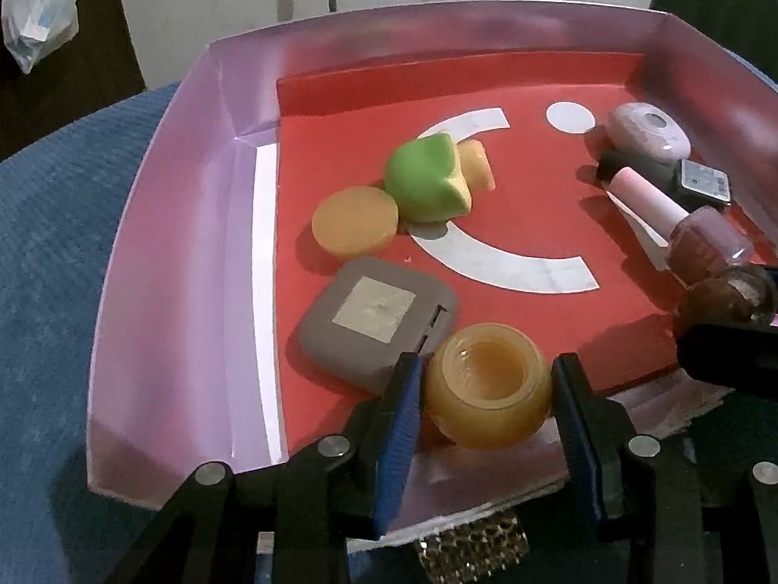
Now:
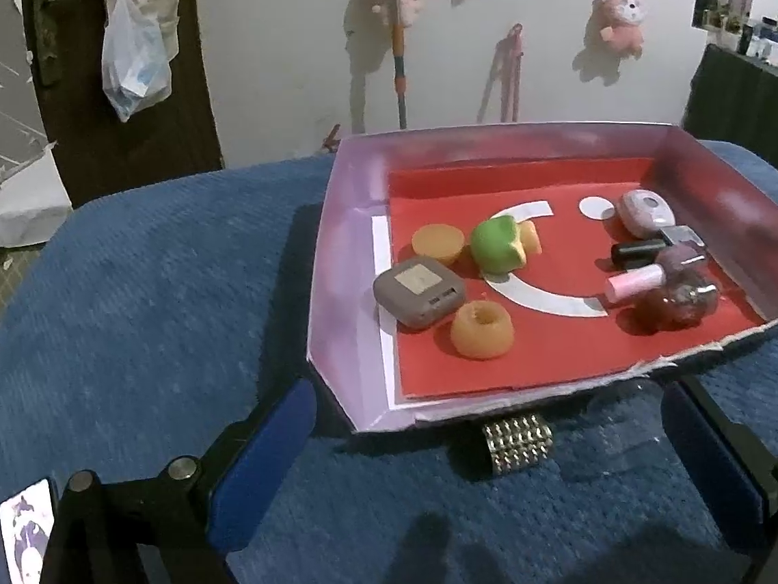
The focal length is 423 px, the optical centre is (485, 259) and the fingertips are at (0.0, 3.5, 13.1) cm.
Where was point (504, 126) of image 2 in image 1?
[434, 8]
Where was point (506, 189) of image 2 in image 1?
[439, 93]
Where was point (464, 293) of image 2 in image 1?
[381, 259]
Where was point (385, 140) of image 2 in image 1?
[270, 38]
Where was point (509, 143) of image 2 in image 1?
[441, 31]
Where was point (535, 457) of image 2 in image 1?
[492, 569]
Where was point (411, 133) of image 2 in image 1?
[303, 24]
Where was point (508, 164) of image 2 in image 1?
[440, 59]
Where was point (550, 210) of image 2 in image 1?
[505, 121]
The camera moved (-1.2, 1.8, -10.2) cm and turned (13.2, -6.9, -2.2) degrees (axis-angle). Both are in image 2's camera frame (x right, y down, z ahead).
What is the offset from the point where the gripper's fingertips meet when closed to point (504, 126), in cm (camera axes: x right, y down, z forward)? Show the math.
Same point in image 1: (434, 8)
Lens distortion: too large to triangulate
Depth by eye ≈ 34.6 cm
Right of the camera ≈ 1.6 cm
Down from the camera ≈ -11.2 cm
From the fingertips = (right, down, depth) - fingertips = (1.6, -11.2, 34.6) - (0.0, 3.5, 13.1) = (1.6, -14.7, 21.5) cm
Between the fingers? no
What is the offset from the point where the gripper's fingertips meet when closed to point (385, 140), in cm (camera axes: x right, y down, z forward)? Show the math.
Same point in image 1: (270, 38)
Lens distortion: too large to triangulate
Depth by eye ≈ 32.7 cm
Right of the camera ≈ -8.1 cm
Down from the camera ≈ -9.6 cm
From the fingertips = (right, down, depth) - fingertips = (-8.1, -9.6, 32.7) - (0.0, 3.5, 13.1) = (-8.1, -13.1, 19.6) cm
Between the fingers? no
